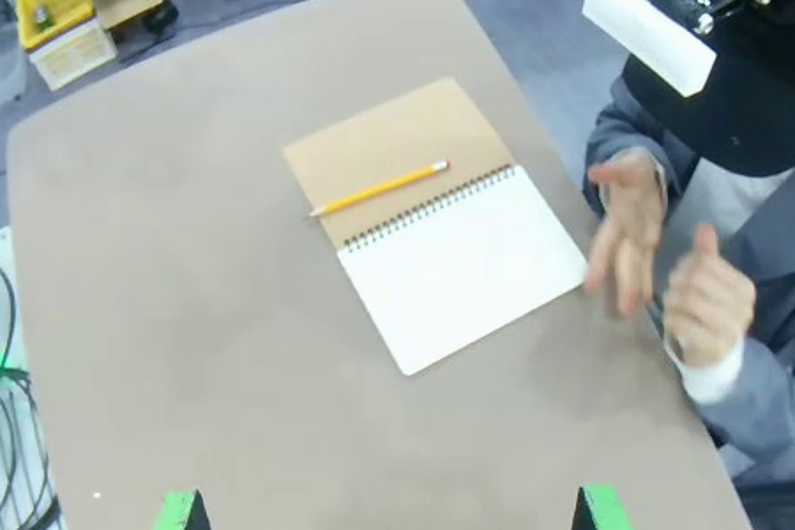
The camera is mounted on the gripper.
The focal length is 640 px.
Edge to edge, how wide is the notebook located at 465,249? 20.5 cm
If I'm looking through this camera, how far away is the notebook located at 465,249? 60.8 cm
